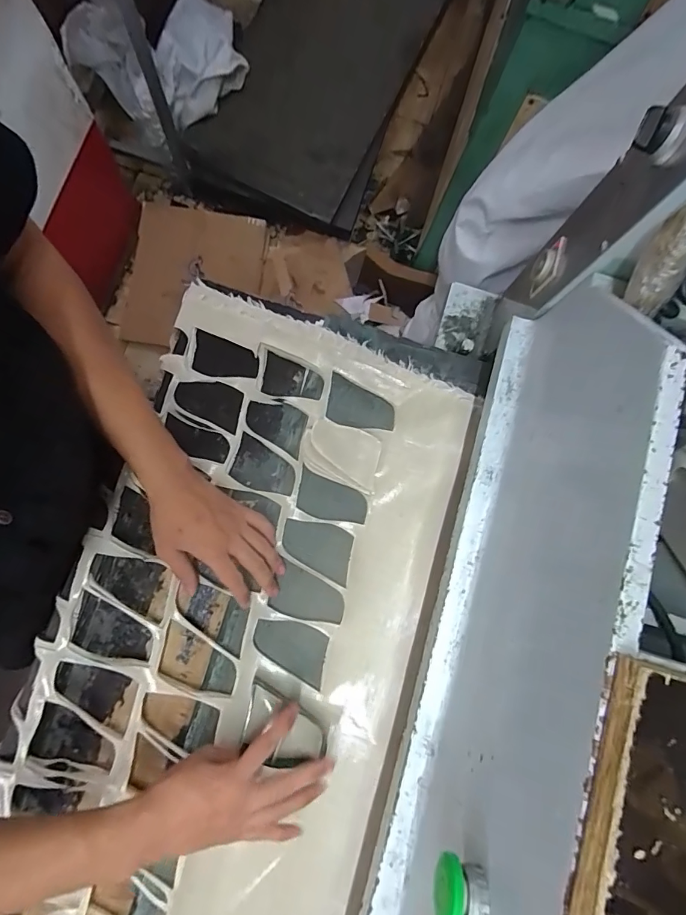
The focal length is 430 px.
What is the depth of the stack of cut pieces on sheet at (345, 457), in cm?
52.7
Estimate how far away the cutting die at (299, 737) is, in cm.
46.6
